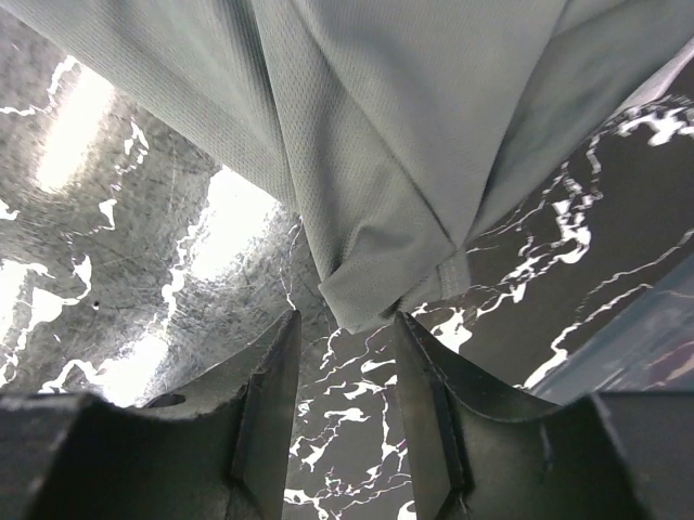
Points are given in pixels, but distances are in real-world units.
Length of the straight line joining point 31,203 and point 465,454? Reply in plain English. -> Close to 19.4 cm.
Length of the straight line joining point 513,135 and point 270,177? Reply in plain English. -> Close to 9.6 cm.
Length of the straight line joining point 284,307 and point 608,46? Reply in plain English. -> Close to 16.5 cm.
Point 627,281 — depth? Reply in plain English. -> About 19.4 cm.
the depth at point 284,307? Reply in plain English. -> It's about 19.8 cm away.
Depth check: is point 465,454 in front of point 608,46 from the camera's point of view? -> yes
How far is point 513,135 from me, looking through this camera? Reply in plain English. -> Maybe 16.3 cm.
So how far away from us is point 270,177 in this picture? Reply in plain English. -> It's about 16.9 cm away.
